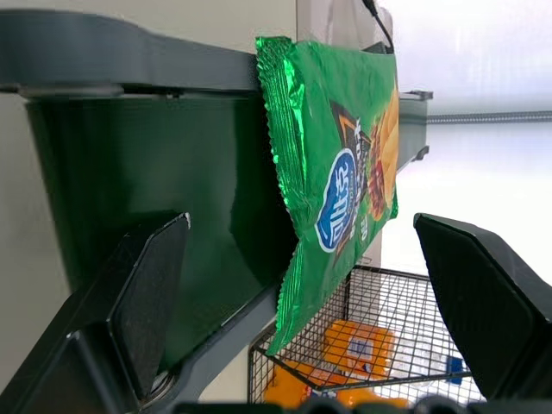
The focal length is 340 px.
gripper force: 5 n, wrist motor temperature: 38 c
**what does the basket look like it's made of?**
black metal wire

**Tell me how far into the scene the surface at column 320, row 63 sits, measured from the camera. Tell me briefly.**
Maybe 12.1cm.

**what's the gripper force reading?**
the gripper force reads 5 n.

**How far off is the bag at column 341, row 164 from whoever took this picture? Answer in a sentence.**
Its depth is about 14.2cm.

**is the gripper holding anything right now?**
no, the jaws are open and don't seem to be holding anything.

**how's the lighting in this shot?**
bright on the right, darker on the left

